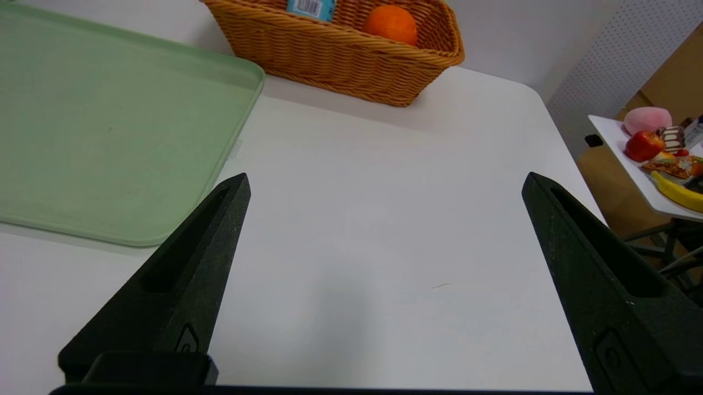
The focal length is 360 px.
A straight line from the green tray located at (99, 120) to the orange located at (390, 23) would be 32.6cm long.
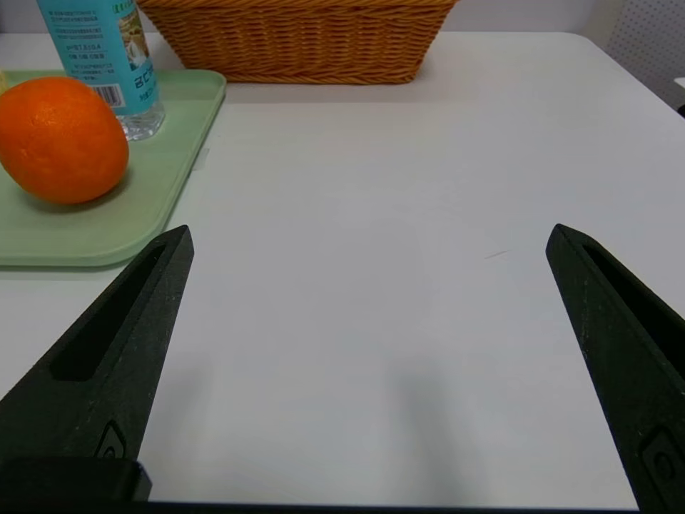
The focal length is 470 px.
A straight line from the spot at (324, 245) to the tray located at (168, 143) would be 17.5cm long.
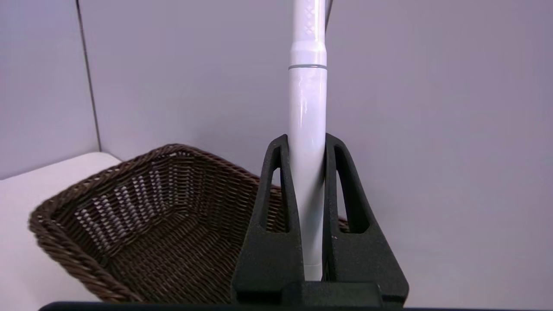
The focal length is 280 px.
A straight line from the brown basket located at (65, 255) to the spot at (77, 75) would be 39.0cm long.
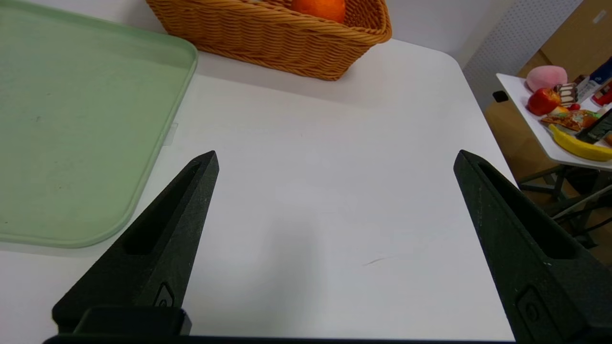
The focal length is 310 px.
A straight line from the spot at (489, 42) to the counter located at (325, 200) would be 131.7cm long.
